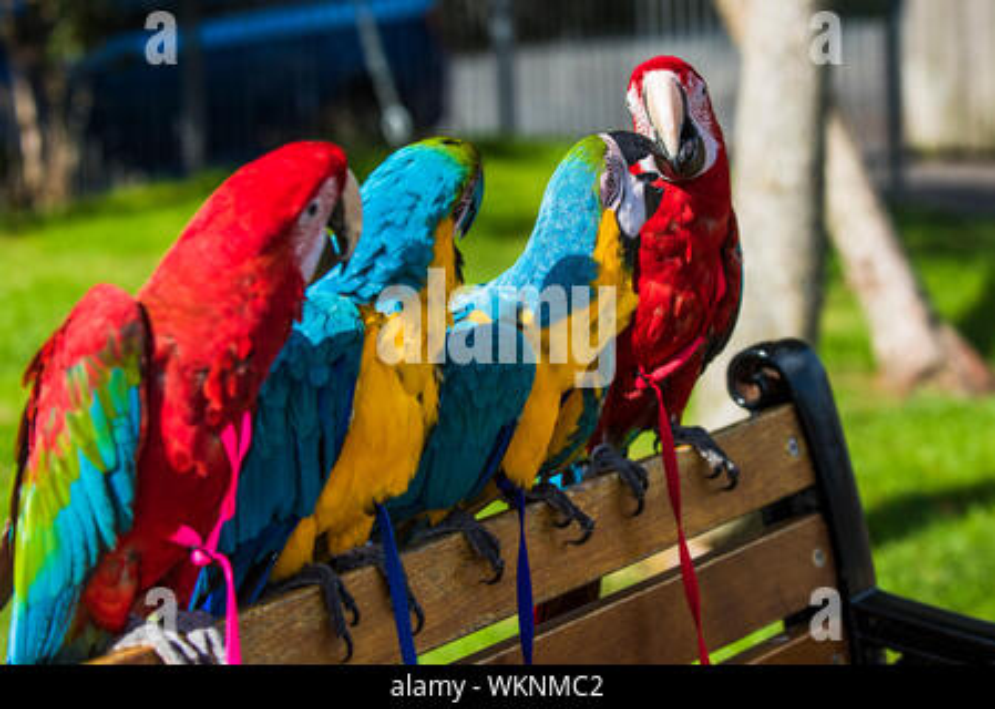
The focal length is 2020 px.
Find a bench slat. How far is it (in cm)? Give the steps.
Location: (548, 552)
Opposite edges: (103, 659), (807, 459)
Apparent span = √((807 − 103)² + (659 − 459)²) = 732 px
Real span ≈ 65.0 cm
Distance from the camera = focal length × real span / apparent span = 2020 × 65.0 / 732 = 179.4 cm
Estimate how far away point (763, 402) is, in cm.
203.9
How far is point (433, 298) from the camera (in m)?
1.717
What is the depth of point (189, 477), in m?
1.513
